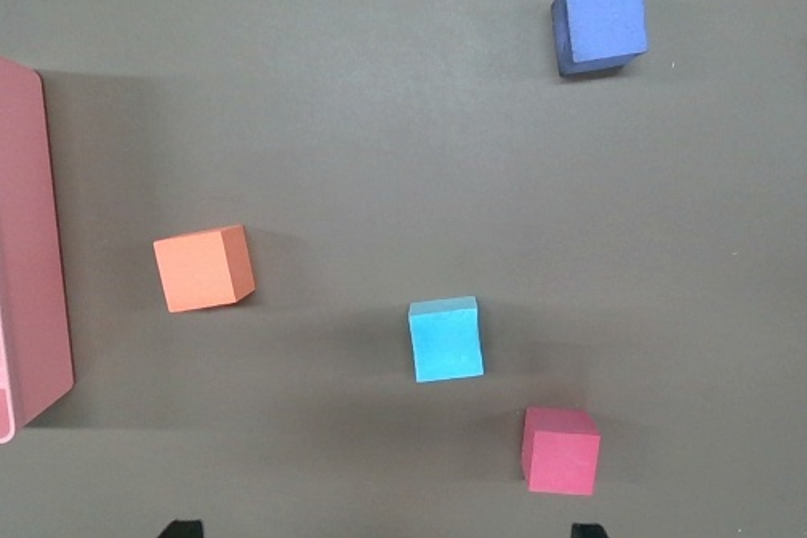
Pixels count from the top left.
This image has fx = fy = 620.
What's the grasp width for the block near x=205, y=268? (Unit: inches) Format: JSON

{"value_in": 3.1}

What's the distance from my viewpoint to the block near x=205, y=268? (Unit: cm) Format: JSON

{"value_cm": 52.1}

